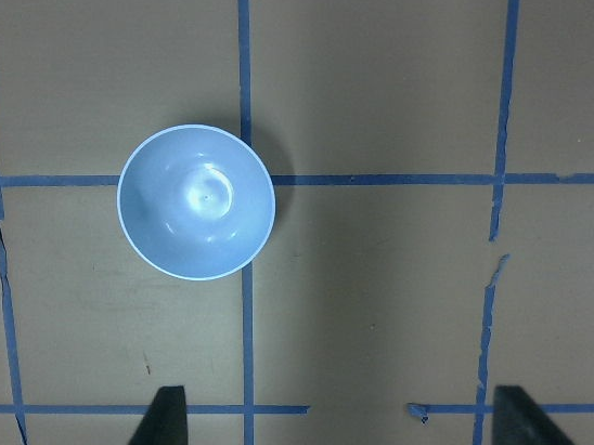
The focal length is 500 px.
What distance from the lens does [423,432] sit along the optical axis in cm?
53.2

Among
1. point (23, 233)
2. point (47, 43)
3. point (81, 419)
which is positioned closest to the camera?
point (47, 43)

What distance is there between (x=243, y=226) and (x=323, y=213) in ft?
0.261

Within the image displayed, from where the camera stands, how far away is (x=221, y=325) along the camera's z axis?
51.0 cm

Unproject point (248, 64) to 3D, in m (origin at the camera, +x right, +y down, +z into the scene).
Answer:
(-0.045, -0.146, 0.465)

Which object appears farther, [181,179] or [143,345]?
[143,345]

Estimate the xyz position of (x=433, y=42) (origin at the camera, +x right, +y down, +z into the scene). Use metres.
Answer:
(0.123, -0.163, 0.462)

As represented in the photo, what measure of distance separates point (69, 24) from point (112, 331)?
0.981 ft

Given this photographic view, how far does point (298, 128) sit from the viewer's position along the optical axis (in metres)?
0.476

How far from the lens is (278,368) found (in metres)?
0.518

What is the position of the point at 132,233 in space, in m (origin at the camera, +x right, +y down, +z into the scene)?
(-0.144, 0.010, 0.438)

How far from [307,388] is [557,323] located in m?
0.262

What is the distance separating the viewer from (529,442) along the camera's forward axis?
0.123 meters

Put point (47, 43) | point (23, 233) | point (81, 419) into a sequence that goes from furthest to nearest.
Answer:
point (81, 419), point (23, 233), point (47, 43)

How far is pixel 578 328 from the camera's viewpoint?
51.2 centimetres

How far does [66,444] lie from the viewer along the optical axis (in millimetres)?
531

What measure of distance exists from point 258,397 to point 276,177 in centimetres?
23.2

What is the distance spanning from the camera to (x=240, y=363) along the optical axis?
517mm

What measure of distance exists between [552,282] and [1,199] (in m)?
0.548

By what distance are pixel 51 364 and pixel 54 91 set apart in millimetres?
277

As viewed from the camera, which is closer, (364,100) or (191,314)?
(364,100)

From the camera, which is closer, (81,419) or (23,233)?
(23,233)

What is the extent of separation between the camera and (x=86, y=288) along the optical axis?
502 mm
